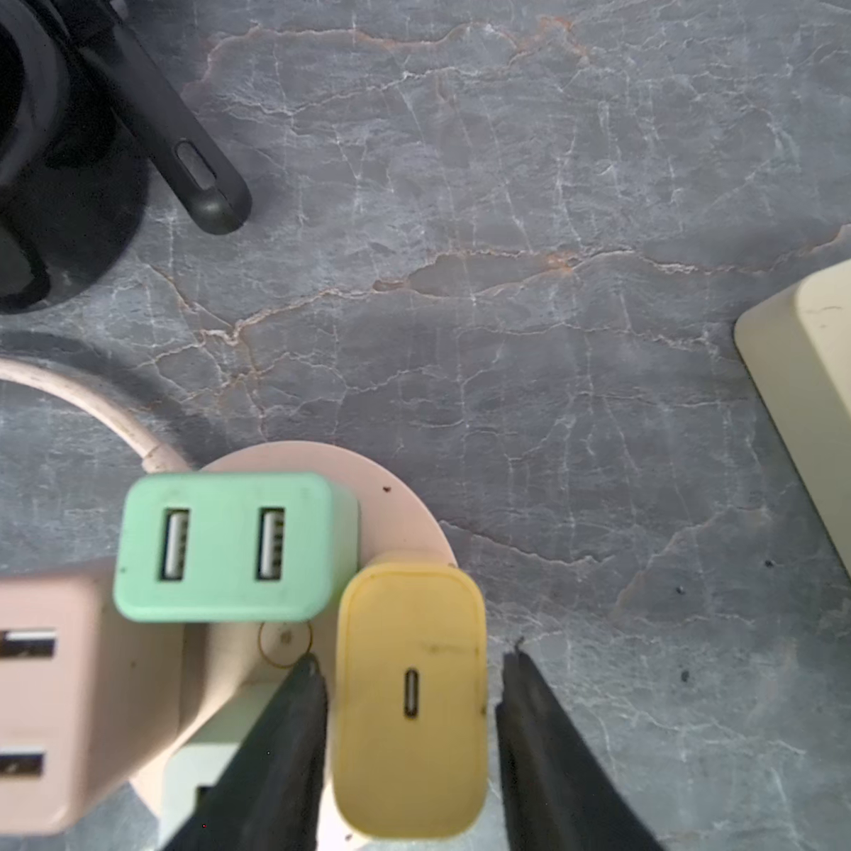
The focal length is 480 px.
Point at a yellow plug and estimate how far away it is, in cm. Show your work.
Pixel: (410, 708)
Endpoints: (335, 696), (486, 696)
Apparent size = 486 - 335 = 151 px
Physical size ≈ 2.6 cm
Distance from the camera = focal length × physical size / apparent size = 480 × 2.6 / 151 = 8.3 cm
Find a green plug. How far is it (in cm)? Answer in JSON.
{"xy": [232, 544], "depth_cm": 8.8}
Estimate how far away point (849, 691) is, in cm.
15.0
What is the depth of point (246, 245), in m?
0.183
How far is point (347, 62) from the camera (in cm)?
19.8
